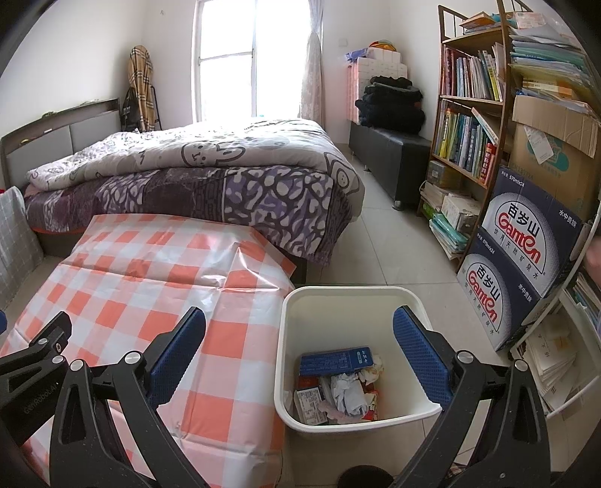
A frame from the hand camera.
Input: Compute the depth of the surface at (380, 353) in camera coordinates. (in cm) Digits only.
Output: 44.3
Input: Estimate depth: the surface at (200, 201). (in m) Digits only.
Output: 0.563
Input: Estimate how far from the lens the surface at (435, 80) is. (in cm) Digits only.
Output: 111.3
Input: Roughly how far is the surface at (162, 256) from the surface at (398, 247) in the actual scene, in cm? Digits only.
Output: 87.2
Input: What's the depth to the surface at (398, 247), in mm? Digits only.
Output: 934
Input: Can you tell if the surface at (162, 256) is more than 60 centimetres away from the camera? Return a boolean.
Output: False
